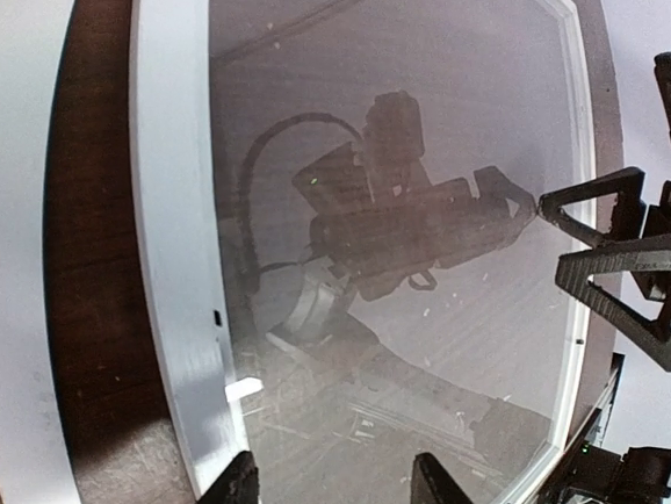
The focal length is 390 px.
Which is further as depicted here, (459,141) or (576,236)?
(576,236)

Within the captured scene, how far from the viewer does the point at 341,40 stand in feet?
0.424

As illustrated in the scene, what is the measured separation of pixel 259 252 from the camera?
0.118 m

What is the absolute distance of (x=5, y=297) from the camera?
72mm

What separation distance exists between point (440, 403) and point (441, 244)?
8.3cm

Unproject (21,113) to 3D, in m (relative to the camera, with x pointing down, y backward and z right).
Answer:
(-0.035, -0.071, -0.077)

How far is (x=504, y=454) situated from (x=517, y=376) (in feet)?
0.224

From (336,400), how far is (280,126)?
0.330 ft

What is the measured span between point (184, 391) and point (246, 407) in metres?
0.033

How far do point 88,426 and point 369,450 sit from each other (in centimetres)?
11.6

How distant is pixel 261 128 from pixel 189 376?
0.075 meters

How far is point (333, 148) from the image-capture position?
0.132 meters

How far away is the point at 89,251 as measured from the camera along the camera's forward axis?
0.286 ft

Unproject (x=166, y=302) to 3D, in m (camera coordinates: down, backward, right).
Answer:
(0.012, -0.088, -0.041)

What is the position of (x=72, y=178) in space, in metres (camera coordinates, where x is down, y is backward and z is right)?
(-0.019, -0.083, -0.066)

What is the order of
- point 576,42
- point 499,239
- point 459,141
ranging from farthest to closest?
point 576,42, point 499,239, point 459,141

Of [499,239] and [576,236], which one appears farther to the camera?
[576,236]

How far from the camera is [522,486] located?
10.88 inches

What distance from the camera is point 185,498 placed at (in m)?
0.106

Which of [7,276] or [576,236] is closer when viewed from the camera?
[7,276]

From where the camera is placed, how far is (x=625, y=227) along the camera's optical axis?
0.214 m

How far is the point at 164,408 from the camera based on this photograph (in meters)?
0.102

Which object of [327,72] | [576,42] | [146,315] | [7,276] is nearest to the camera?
[7,276]
